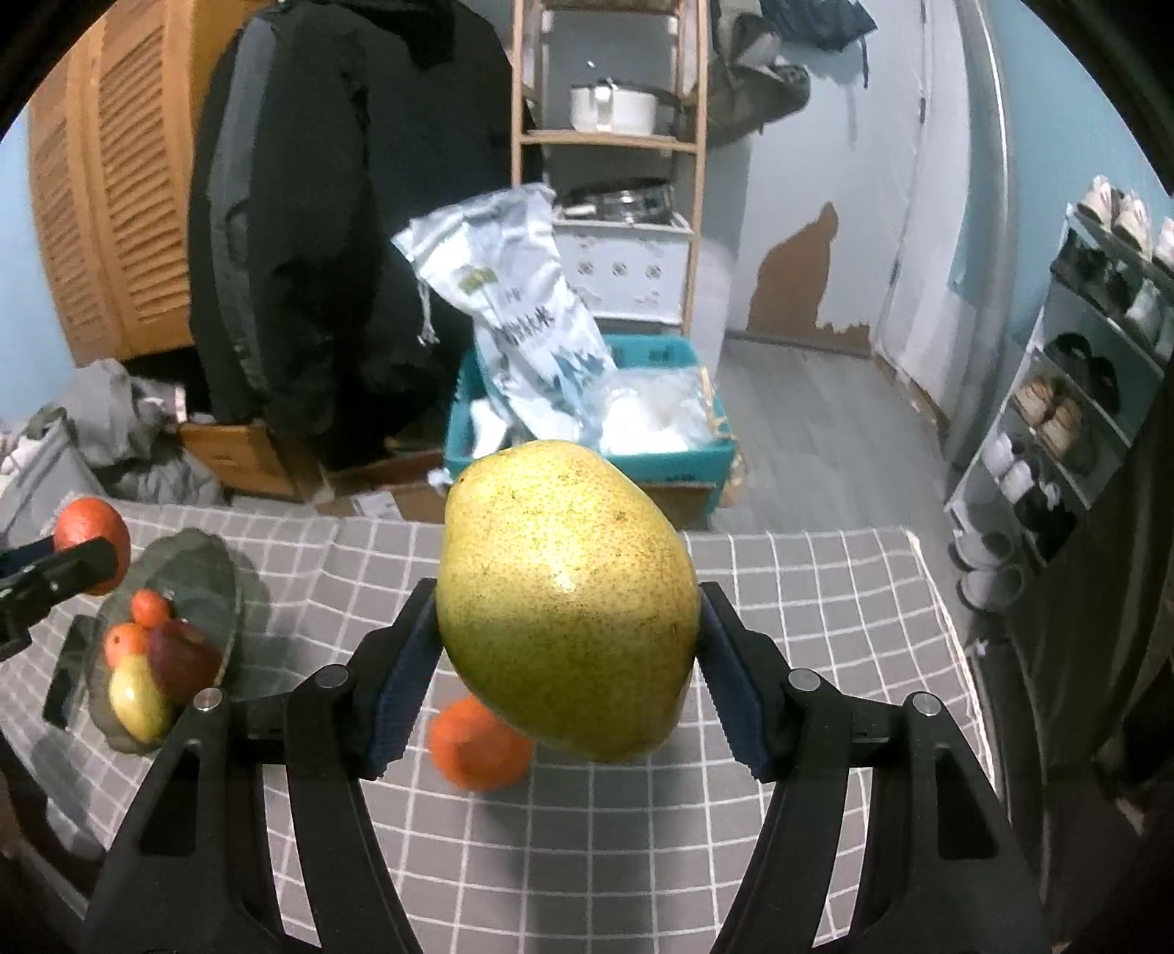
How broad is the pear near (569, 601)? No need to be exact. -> 0.06 meters.
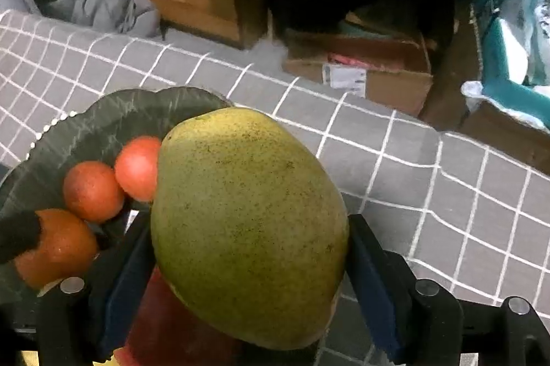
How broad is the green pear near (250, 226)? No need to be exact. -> 0.06 meters.
